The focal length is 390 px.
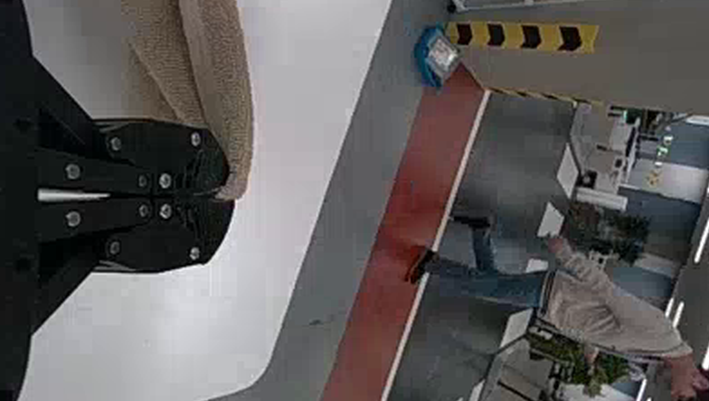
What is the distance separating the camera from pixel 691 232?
1083.7cm

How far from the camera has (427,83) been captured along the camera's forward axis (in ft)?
7.323

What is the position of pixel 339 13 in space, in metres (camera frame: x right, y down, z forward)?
(-0.020, -0.242, 0.503)

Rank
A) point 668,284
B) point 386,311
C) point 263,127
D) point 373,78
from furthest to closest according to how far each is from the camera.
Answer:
point 668,284 → point 386,311 → point 373,78 → point 263,127

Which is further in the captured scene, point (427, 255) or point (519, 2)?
point (427, 255)

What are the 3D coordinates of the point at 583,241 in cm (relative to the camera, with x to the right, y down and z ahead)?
(601.4, 107.0, 1011.7)

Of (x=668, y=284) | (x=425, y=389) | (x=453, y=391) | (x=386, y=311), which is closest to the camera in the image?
(x=386, y=311)

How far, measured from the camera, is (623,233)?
11.913 m

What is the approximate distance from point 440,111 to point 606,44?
3.193 ft

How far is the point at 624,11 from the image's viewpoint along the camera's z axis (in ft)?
5.661

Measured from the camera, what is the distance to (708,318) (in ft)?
22.847

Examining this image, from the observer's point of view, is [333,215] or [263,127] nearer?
[263,127]

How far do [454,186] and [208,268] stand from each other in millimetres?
2741

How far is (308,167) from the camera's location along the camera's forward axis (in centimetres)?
53.8

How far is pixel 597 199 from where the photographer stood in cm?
790.2

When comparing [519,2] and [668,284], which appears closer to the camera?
[519,2]

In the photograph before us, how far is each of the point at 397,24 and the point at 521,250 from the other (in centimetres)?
444.2

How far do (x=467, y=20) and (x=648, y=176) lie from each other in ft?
38.513

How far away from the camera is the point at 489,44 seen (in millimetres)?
2138

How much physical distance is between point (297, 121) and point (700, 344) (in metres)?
9.310

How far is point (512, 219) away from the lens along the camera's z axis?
464.1 cm

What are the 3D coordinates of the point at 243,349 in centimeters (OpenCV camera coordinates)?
(-15.0, 20.2, 53.8)

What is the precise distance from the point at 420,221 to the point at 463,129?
77.4cm
